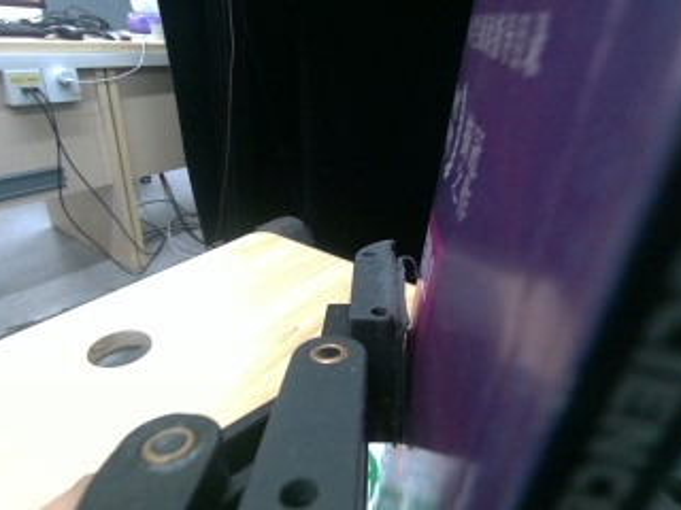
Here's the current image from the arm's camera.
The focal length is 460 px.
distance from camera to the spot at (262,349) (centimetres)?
41

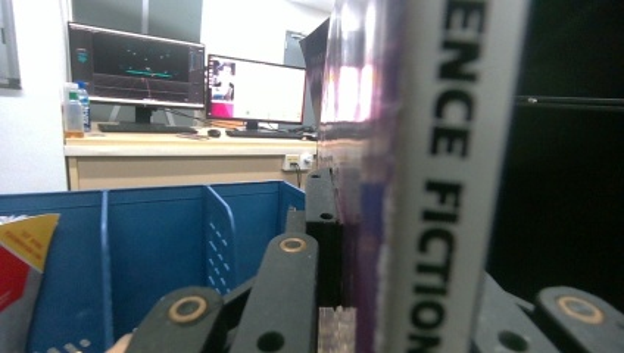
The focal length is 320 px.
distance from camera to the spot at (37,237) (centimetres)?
23

